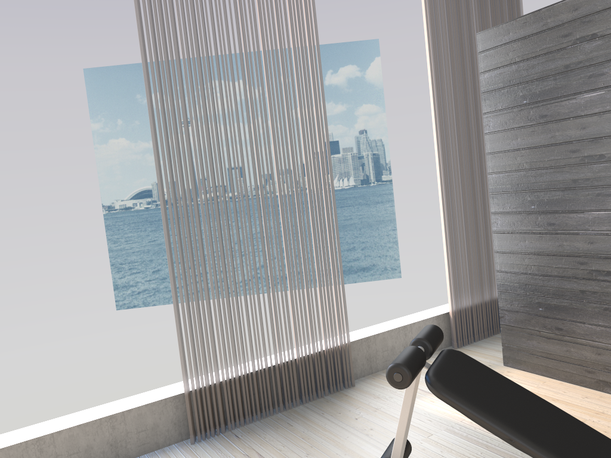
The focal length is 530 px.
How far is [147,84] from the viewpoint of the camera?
8.82 ft

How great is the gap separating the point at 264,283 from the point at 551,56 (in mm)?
30464

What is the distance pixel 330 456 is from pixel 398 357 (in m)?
1.16

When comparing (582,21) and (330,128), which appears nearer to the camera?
(582,21)

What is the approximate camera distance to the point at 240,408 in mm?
2979

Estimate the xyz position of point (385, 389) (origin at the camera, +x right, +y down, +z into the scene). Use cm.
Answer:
(50, 100, 330)

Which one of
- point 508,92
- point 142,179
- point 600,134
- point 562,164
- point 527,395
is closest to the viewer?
point 527,395

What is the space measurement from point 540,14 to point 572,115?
0.60m

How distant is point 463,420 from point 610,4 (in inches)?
87.9

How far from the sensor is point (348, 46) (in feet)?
105

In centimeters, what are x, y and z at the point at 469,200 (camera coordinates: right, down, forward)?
(123, -22, 397)

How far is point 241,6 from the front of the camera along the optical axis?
2961mm

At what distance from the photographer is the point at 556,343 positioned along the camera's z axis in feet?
10.3

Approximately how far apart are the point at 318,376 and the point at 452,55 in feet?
8.09

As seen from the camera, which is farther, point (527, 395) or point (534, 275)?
point (534, 275)

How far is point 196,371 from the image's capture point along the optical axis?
9.31 feet

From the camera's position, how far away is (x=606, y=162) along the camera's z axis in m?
2.75

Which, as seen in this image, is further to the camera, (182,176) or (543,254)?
(543,254)

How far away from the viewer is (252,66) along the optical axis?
3.00 metres

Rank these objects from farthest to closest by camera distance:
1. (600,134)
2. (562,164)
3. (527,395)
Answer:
(562,164), (600,134), (527,395)

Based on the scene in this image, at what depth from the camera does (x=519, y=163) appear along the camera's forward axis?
125 inches

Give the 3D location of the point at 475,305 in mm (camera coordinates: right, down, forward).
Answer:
(1298, 584, 4033)

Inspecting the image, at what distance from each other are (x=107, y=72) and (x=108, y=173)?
599cm
